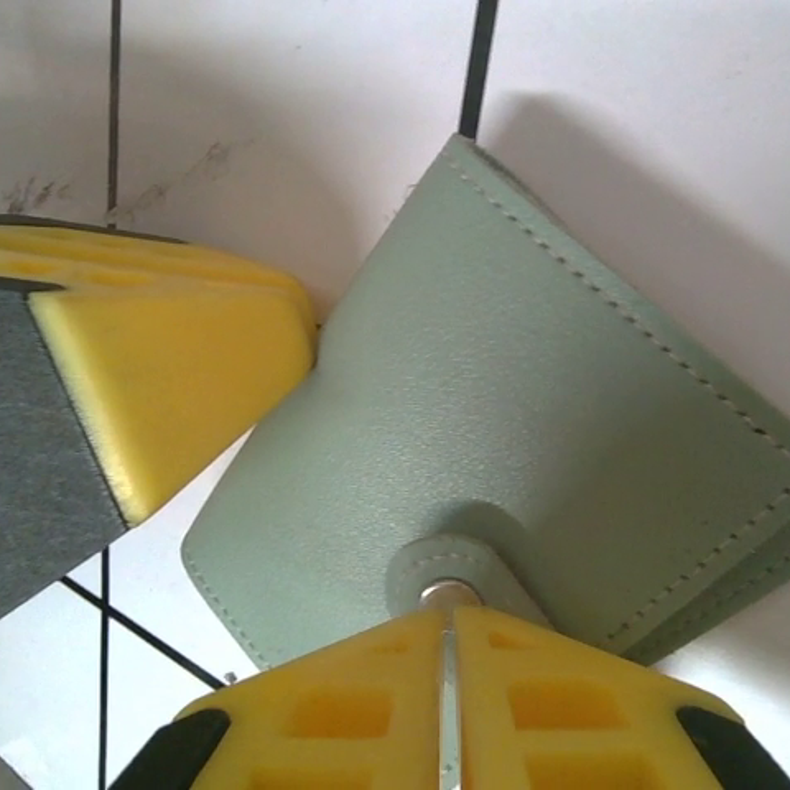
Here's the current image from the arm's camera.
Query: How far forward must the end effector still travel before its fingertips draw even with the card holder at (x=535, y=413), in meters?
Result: Around 0.016 m forward.
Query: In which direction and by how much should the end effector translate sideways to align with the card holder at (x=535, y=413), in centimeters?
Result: Close to 1.2 cm right.
